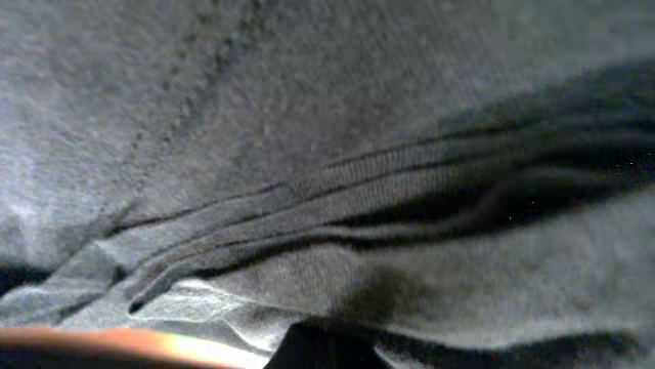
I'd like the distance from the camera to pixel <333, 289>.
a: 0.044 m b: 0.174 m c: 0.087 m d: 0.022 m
c
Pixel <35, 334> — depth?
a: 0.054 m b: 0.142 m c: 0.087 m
b
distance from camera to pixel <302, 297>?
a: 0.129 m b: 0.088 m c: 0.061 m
b
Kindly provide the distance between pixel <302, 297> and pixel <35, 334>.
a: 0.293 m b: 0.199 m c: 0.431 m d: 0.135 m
d
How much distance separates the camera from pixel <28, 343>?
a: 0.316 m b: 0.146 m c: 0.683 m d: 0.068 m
b
